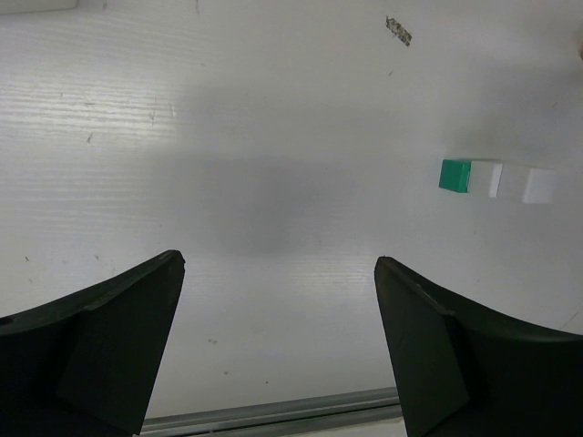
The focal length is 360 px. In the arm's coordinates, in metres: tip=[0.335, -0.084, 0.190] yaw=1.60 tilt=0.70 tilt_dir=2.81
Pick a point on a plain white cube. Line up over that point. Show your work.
Plain white cube: at (523, 184)
Going straight down, the gripper lands at: (228, 196)
Error right in the picture ≈ 0.233 m
Error up in the picture ≈ 0.013 m
Picture right, in the arm's axes = (cos(yaw), sin(yaw)) = (cos(1.60), sin(1.60)) = (-0.029, 1.000)
Picture up, in the arm's axes = (-sin(yaw), cos(yaw)) = (-1.000, -0.029)
Move = error right * picture right + error up * picture up = 0.233 * (-0.029, 1.000) + 0.013 * (-1.000, -0.029) = (-0.020, 0.233) m
New position = tip + move = (0.335, -0.084) + (-0.020, 0.233) = (0.315, 0.149) m
Distance to move = sqrt((-0.020)^2 + 0.233^2) = 0.234 m
Lined up already (within 0.02 m)? 0.234 >= 0.02, so no
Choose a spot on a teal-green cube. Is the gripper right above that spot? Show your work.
Teal-green cube: at (454, 177)
Going straight down, the gripper lands at: (228, 196)
Error right in the picture ≈ 0.218 m
Error up in the picture ≈ 0.013 m
Picture right, in the arm's axes = (cos(yaw), sin(yaw)) = (cos(1.60), sin(1.60)) = (-0.029, 1.000)
Picture up, in the arm's axes = (-sin(yaw), cos(yaw)) = (-1.000, -0.029)
Move = error right * picture right + error up * picture up = 0.218 * (-0.029, 1.000) + 0.013 * (-1.000, -0.029) = (-0.019, 0.218) m
New position = tip + move = (0.335, -0.084) + (-0.019, 0.218) = (0.316, 0.134) m
Distance to move = sqrt((-0.019)^2 + 0.218^2) = 0.219 m
Lined up (within 0.02 m)? 0.219 >= 0.02, so no
